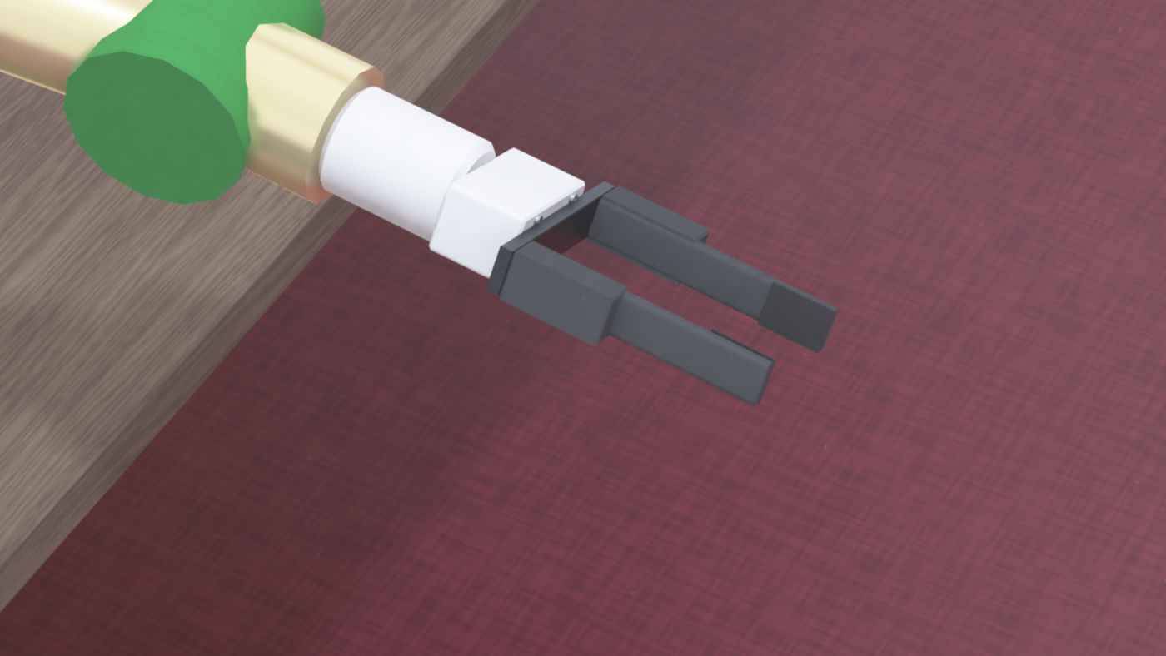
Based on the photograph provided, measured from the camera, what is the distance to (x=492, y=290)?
1406 mm

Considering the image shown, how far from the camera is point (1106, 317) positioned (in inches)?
107.83

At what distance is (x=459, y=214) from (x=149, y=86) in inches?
5.21

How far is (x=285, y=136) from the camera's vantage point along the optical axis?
1.447m

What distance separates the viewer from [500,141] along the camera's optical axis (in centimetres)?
288.3

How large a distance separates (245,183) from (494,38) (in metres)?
0.180

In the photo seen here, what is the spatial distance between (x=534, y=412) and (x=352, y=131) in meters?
1.238

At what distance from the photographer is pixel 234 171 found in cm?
146.0

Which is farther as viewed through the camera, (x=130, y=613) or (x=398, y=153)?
(x=130, y=613)

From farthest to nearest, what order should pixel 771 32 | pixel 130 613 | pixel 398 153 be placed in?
pixel 771 32 → pixel 130 613 → pixel 398 153

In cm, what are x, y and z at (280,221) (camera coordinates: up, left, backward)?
(5.3, 14.9, -183.2)

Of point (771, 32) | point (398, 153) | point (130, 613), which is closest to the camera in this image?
point (398, 153)

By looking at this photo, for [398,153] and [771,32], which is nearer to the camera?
[398,153]

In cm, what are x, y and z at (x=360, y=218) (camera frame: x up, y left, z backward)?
(8.3, 16.9, -282.2)

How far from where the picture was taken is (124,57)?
1.437m

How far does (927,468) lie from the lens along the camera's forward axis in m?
2.633

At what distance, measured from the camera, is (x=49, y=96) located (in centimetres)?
190.0

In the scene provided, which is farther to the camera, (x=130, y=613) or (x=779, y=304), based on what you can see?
(x=130, y=613)

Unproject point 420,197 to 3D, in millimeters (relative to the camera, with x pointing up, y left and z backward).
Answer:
(50, 63, -1439)

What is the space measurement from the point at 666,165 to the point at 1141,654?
1.916 ft

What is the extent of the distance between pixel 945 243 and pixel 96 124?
1.406 metres

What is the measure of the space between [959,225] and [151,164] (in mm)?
1412

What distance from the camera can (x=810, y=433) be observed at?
2.658 metres
